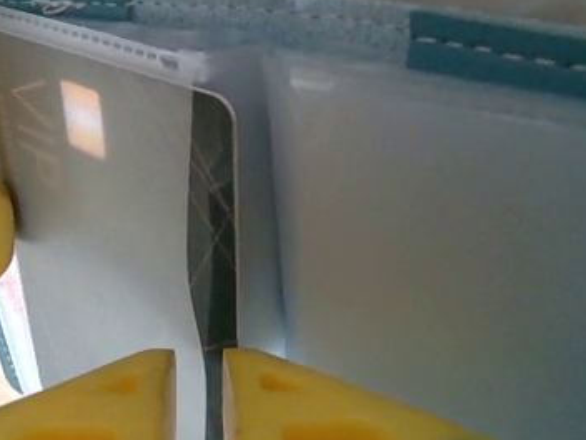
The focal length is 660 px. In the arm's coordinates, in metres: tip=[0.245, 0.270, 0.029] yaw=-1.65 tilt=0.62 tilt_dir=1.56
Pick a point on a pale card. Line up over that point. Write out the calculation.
Pale card: pixel (105, 227)
Going straight down, the gripper lands at: (226, 350)
Offset right in the image ≈ -0.024 m
Offset up in the image ≈ 0.012 m
Image right, in the arm's axes = (cos(yaw), sin(yaw)) = (cos(-1.65), sin(-1.65)) = (-0.079, -0.997)
Image up, in the arm's axes = (-sin(yaw), cos(yaw)) = (0.997, -0.079)
Move = offset right × image right + offset up × image up = -0.024 × (-0.079, -0.997) + 0.012 × (0.997, -0.079) = (0.014, 0.023) m
Target = tip + move = (0.245, 0.270) + (0.014, 0.023) = (0.259, 0.293) m
Distance to move = √(0.014² + 0.023²) = 0.027 m
Lined up already (within 0.02 m)? 0.027 ≥ 0.02, so no
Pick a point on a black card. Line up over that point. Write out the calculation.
Black card: pixel (212, 209)
Going straight down, the gripper lands at: (226, 350)
Offset right in the image ≈ -0.003 m
Offset up in the image ≈ 0.024 m
Image right, in the arm's axes = (cos(yaw), sin(yaw)) = (cos(-1.65), sin(-1.65)) = (-0.079, -0.997)
Image up, in the arm's axes = (-sin(yaw), cos(yaw)) = (0.997, -0.079)
Move = offset right × image right + offset up × image up = -0.003 × (-0.079, -0.997) + 0.024 × (0.997, -0.079) = (0.024, 0.001) m
Target = tip + move = (0.245, 0.270) + (0.024, 0.001) = (0.269, 0.271) m
Distance to move = √(0.024² + 0.001²) = 0.024 m
Lined up already (within 0.02 m)? 0.024 ≥ 0.02, so no
